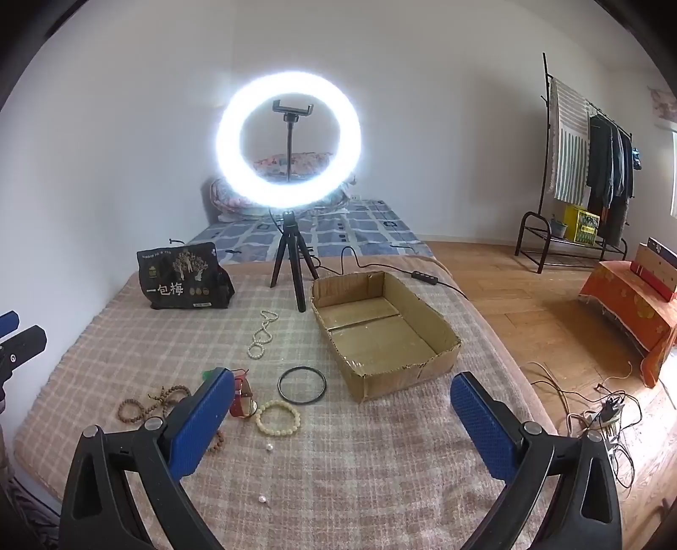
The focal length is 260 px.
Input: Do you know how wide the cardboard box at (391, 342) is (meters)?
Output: Somewhere near 0.18 m.
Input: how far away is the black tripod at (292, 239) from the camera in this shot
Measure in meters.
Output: It's 0.52 m away.
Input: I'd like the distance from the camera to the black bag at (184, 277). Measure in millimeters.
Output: Its depth is about 509 mm.
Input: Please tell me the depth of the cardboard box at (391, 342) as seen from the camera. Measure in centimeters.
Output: Close to 43 cm.
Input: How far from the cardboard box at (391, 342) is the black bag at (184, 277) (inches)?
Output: Approximately 18 in.
